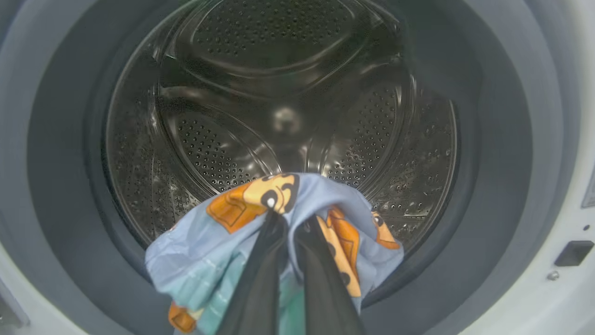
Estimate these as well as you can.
Is the surface at 449,263 nearer the camera than the surface at 42,275 is? Answer: No.
How far does the camera sit from the surface at 526,138? Answer: Relative to the camera, the surface at 526,138 sits at a depth of 4.4 inches.
How far away does the surface at 59,69 sit from the point where this was shot? Answer: Along the camera's viewing axis, the surface at 59,69 is 5.0 inches out.
